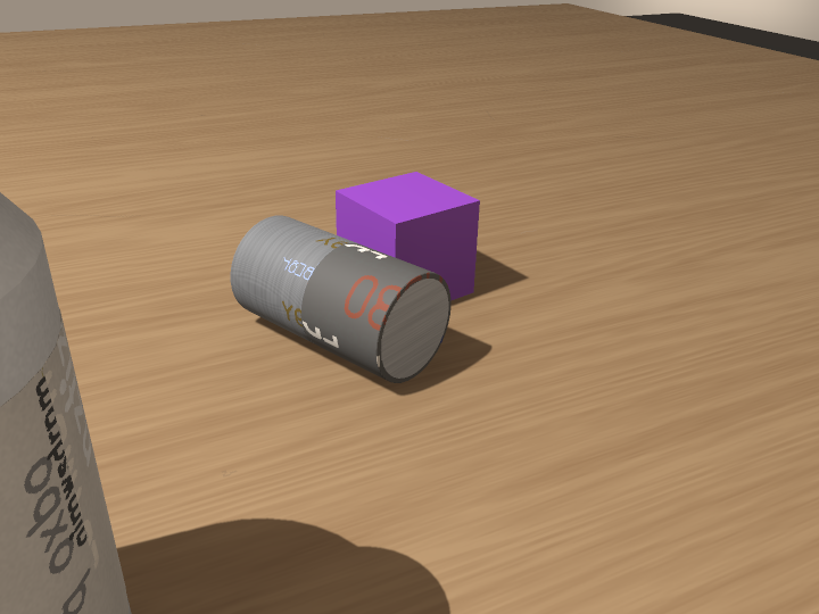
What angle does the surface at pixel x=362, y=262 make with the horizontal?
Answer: 10 deg.
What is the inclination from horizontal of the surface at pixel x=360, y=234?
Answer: 90 deg.
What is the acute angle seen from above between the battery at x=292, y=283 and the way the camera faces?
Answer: 51 deg.
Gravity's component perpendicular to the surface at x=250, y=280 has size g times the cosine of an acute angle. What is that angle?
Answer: 77 deg.
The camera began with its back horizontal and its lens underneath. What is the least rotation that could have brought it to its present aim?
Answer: 61 deg.
